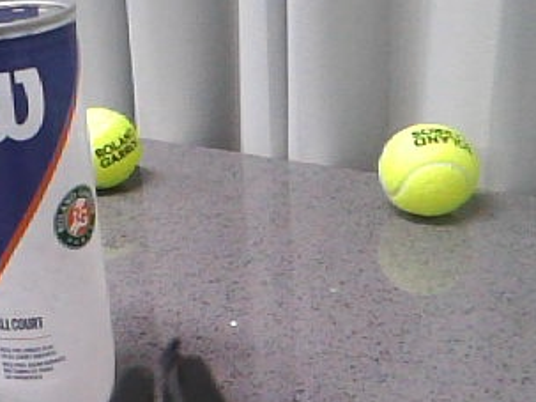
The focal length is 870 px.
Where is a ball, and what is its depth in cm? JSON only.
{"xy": [427, 165], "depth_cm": 59.9}
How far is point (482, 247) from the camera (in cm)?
58.5
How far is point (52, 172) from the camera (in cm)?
37.2
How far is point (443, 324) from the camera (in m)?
0.50
